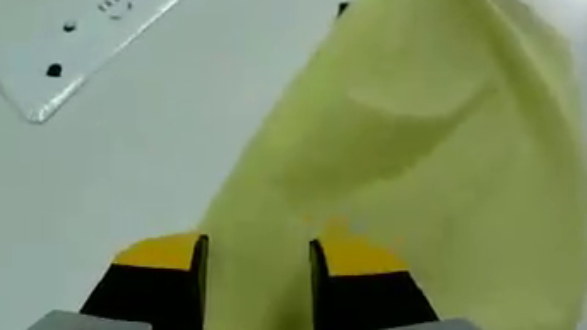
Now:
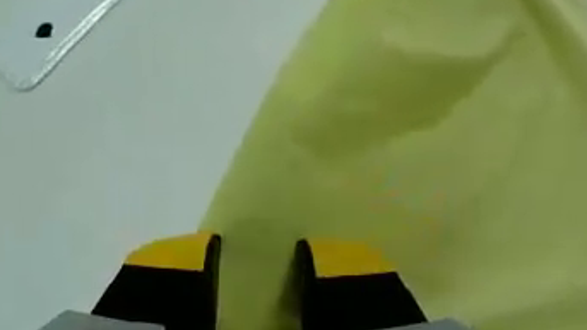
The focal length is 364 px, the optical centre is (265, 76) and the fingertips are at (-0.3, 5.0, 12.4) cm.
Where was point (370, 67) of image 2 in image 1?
[345, 121]
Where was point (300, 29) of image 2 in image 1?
[286, 81]
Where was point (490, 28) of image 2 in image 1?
[464, 83]
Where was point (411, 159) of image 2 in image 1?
[378, 205]
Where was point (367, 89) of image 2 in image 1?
[341, 141]
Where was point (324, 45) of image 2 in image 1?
[306, 97]
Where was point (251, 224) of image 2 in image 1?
[228, 256]
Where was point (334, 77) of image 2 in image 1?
[312, 129]
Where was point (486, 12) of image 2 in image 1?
[462, 68]
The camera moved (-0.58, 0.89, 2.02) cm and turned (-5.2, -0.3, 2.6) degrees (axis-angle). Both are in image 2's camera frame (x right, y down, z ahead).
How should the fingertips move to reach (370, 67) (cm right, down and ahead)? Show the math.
In image 1: (345, 121)
Lens distortion: small
With the camera's turn undone = (345, 121) rotated by (5.2, 0.3, -2.6) degrees = (348, 84)
Disparity in x = 348 − 370 = -22 px
Pixels from centre = 348 − 265 = 83 px
Depth = (focal length × move right − pixels from centre × move ahead) / disparity = (364 × (-0.58) − 83 × 2.02) / (-22) = (-211.12 − 167.66) / (-22) = -378.78 / (-22) = 17.2 cm
Right of the camera = (x − centre x) × depth / focal length = (370 − 265) × 17.2 / 364 = 5.0 cm
Down from the camera = (y − centre y) × depth / focal length = (67 − 76) × 17.2 / 364 = -0.4 cm
Offset = (right, down, depth) − fingertips = (5.0, -0.4, 17.2) − (-0.3, 5.0, 12.4) = (5.3, -5.4, 4.8) cm
Would the fingertips close on that exact spot? no
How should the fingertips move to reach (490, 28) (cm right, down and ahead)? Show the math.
In image 1: (464, 83)
Lens distortion: too large to triangulate
Estimated depth ≈ 19.3 cm
Right of the camera ≈ 13.9 cm
Down from the camera ≈ -3.0 cm
Offset = (right, down, depth) − fingertips = (13.9, -3.0, 19.3) − (-0.3, 5.0, 12.4) = (14.2, -8.0, 6.9) cm
Would the fingertips close on that exact spot? no
